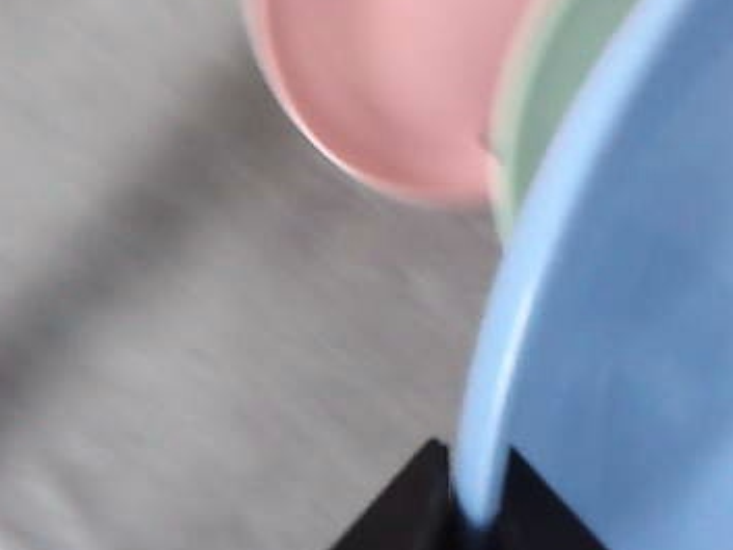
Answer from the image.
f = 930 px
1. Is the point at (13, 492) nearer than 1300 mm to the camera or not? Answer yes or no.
Yes.
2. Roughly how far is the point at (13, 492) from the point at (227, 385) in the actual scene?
13.5 cm.
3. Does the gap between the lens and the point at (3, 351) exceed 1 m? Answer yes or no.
No.
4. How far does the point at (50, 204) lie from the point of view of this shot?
58.9 cm.
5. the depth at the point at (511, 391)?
9.9 cm.
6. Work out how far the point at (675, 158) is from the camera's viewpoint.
13.2 cm.
